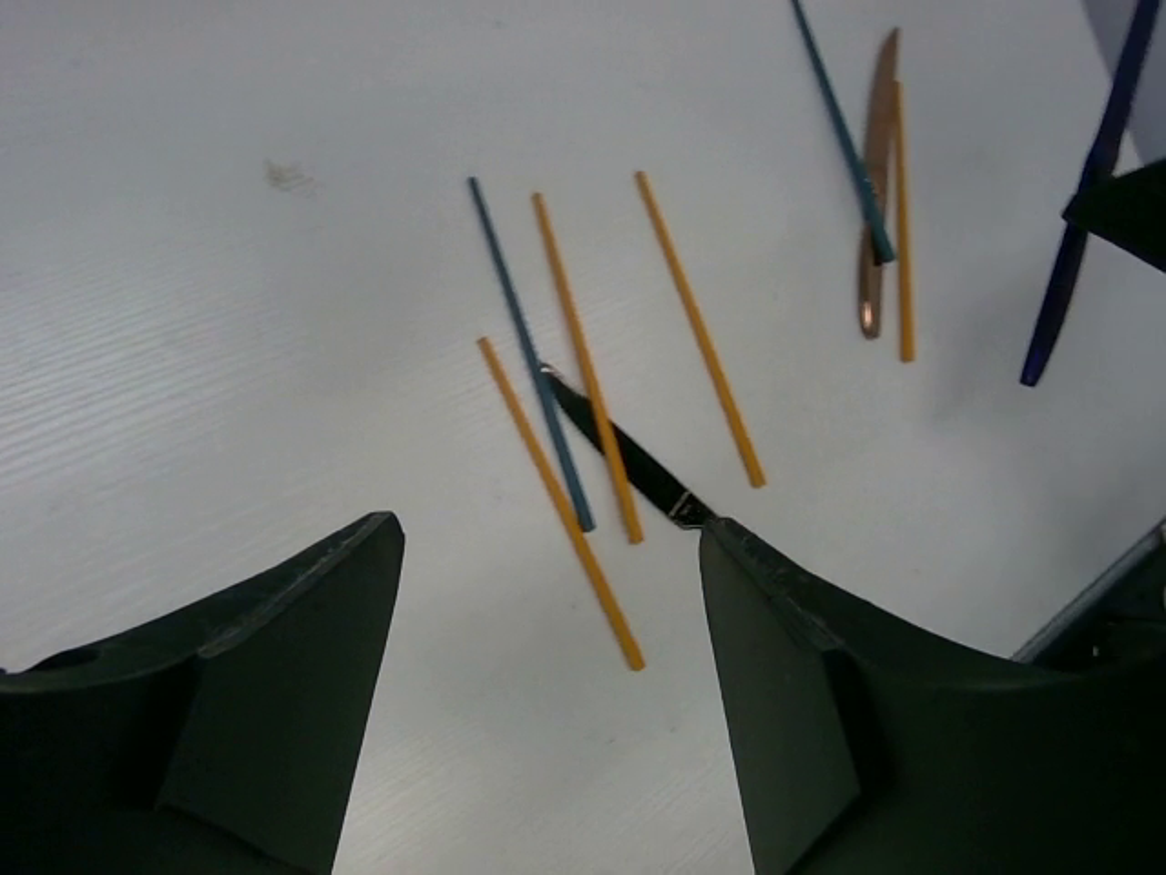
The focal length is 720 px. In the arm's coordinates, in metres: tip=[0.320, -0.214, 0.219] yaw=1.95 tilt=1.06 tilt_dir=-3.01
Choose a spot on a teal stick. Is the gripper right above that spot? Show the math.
Teal stick: at (842, 128)
Going straight down, the gripper lands at: (395, 533)
Gap right in the picture ~ 0.261 m
Gap up in the picture ~ 0.251 m
Picture right, in the arm's axes = (cos(yaw), sin(yaw)) = (cos(1.95), sin(1.95)) = (-0.370, 0.929)
Picture up, in the arm's axes = (-sin(yaw), cos(yaw)) = (-0.929, -0.370)
Move = gap right * picture right + gap up * picture up = 0.261 * (-0.370, 0.929) + 0.251 * (-0.929, -0.370) = (-0.330, 0.150) m
Goal = tip + move = (0.320, -0.214) + (-0.330, 0.150) = (-0.010, -0.064) m
Distance to move = sqrt((-0.330)**2 + 0.150**2) = 0.362 m
Lined up (within 0.02 m)? 0.362 >= 0.02, so no
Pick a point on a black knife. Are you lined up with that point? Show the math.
Black knife: at (625, 443)
Going straight down, the gripper lands at: (395, 533)
Gap right in the picture ~ 0.117 m
Gap up in the picture ~ 0.047 m
Picture right, in the arm's axes = (cos(yaw), sin(yaw)) = (cos(1.95), sin(1.95)) = (-0.370, 0.929)
Picture up, in the arm's axes = (-sin(yaw), cos(yaw)) = (-0.929, -0.370)
Move = gap right * picture right + gap up * picture up = 0.117 * (-0.370, 0.929) + 0.047 * (-0.929, -0.370) = (-0.087, 0.091) m
Goal = tip + move = (0.320, -0.214) + (-0.087, 0.091) = (0.233, -0.123) m
Distance to move = sqrt((-0.087)**2 + 0.091**2) = 0.126 m
Lined up (within 0.02 m)? 0.126 >= 0.02, so no
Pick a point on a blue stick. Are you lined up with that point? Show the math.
Blue stick: at (525, 349)
Going straight down, the gripper lands at: (395, 533)
Gap right in the picture ~ 0.060 m
Gap up in the picture ~ 0.091 m
Picture right, in the arm's axes = (cos(yaw), sin(yaw)) = (cos(1.95), sin(1.95)) = (-0.370, 0.929)
Picture up, in the arm's axes = (-sin(yaw), cos(yaw)) = (-0.929, -0.370)
Move = gap right * picture right + gap up * picture up = 0.060 * (-0.370, 0.929) + 0.091 * (-0.929, -0.370) = (-0.107, 0.022) m
Goal = tip + move = (0.320, -0.214) + (-0.107, 0.022) = (0.213, -0.192) m
Distance to move = sqrt((-0.107)**2 + 0.022**2) = 0.109 m
Lined up (within 0.02 m)? 0.109 >= 0.02, so no
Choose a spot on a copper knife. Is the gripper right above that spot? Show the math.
Copper knife: at (880, 143)
Going straight down, the gripper lands at: (395, 533)
Gap right in the picture ~ 0.294 m
Gap up in the picture ~ 0.251 m
Picture right, in the arm's axes = (cos(yaw), sin(yaw)) = (cos(1.95), sin(1.95)) = (-0.370, 0.929)
Picture up, in the arm's axes = (-sin(yaw), cos(yaw)) = (-0.929, -0.370)
Move = gap right * picture right + gap up * picture up = 0.294 * (-0.370, 0.929) + 0.251 * (-0.929, -0.370) = (-0.342, 0.180) m
Goal = tip + move = (0.320, -0.214) + (-0.342, 0.180) = (-0.022, -0.034) m
Distance to move = sqrt((-0.342)**2 + 0.180**2) = 0.386 m
Lined up (within 0.02 m)? 0.386 >= 0.02, so no
